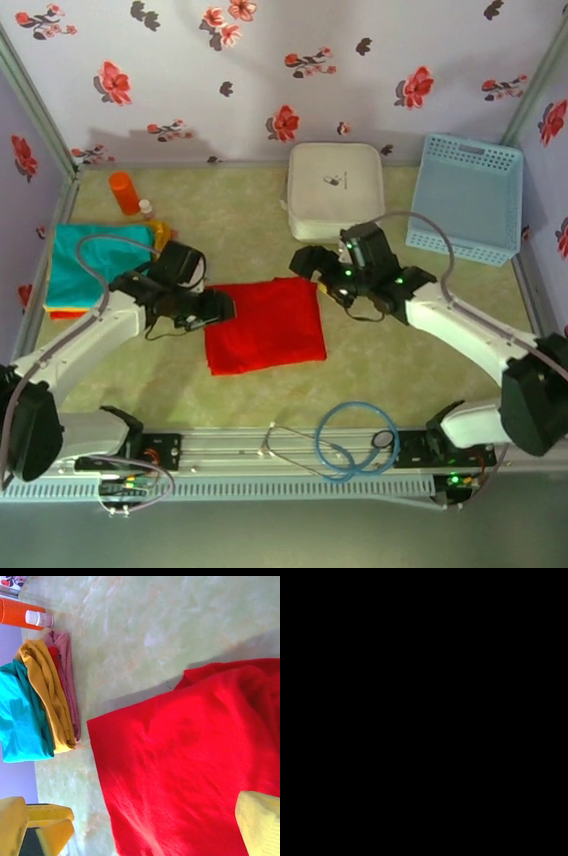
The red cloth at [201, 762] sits 0.197 m from the camera.
